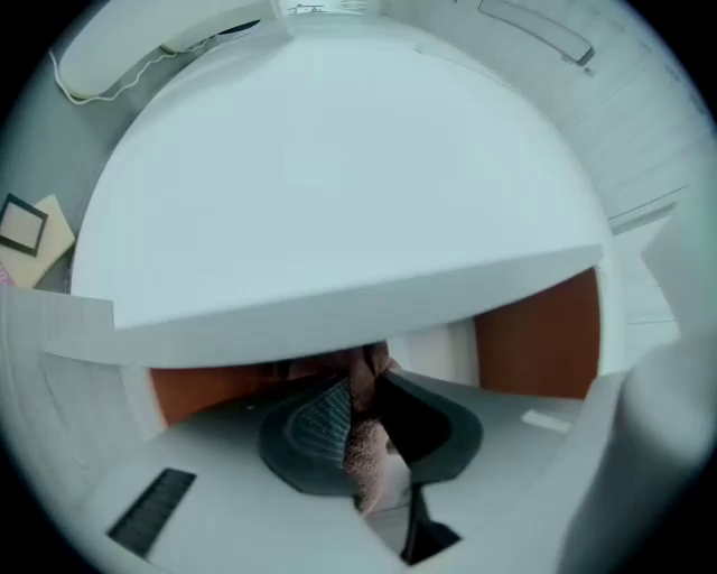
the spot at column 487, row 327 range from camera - 15.4 centimetres
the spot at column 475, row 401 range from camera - 4.6 centimetres
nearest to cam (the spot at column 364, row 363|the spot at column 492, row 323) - the spot at column 364, row 363
